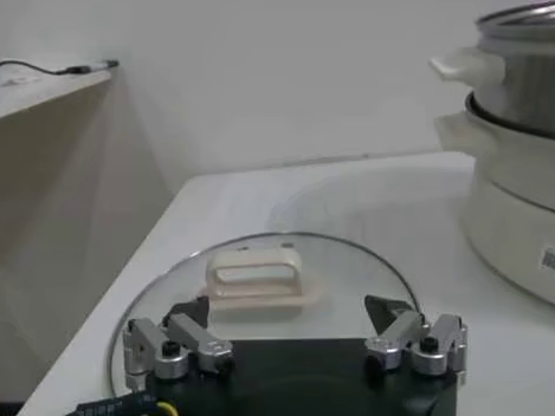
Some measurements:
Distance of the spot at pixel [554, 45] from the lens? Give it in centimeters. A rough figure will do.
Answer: The depth is 25 cm.
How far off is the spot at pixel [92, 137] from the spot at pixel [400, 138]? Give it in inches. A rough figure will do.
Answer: That's roughly 22 in.
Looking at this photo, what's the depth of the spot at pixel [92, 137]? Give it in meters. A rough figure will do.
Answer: Looks like 0.74 m.
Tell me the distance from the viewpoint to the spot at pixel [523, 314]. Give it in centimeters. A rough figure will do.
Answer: 32 cm, roughly.
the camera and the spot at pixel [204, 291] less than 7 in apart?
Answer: no
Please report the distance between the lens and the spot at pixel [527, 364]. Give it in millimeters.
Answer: 281 mm, roughly.
